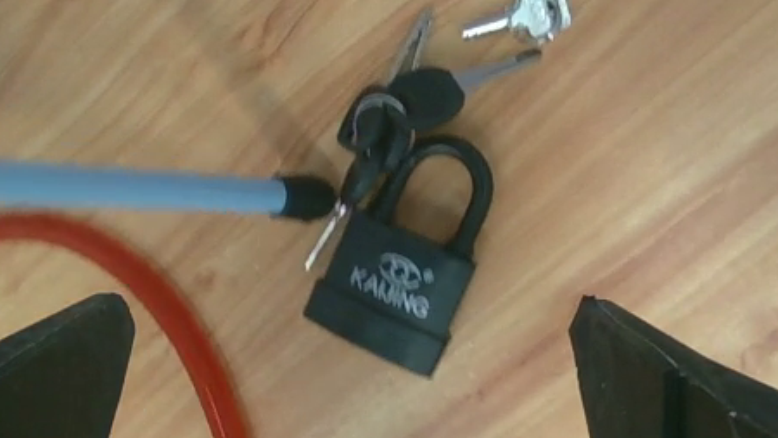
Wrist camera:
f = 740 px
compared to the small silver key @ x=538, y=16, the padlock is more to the left in this shot.
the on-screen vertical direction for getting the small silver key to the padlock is down
